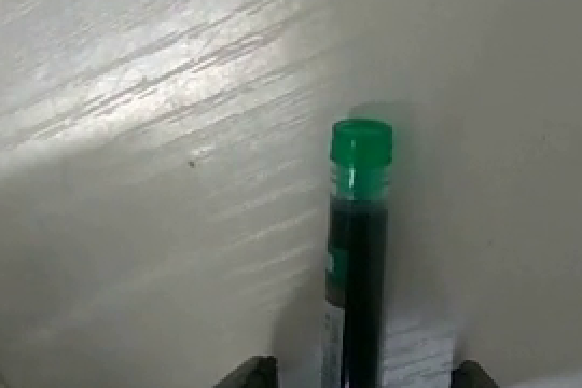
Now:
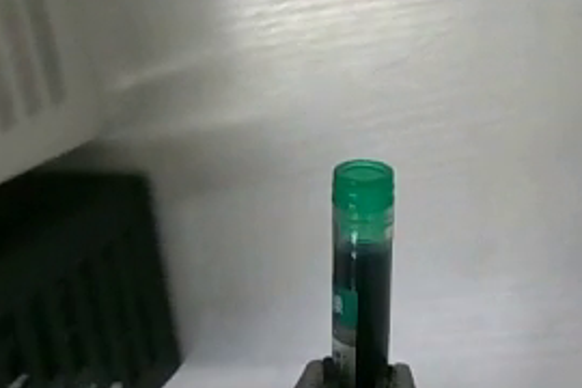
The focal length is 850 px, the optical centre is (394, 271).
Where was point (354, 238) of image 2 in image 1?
moved
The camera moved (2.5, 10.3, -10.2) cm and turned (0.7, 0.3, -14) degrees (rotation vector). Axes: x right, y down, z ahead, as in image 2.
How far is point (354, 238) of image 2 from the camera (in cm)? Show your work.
Same point in image 1: it moved, so can't triangulate
Estimated depth ~ 12.7 cm
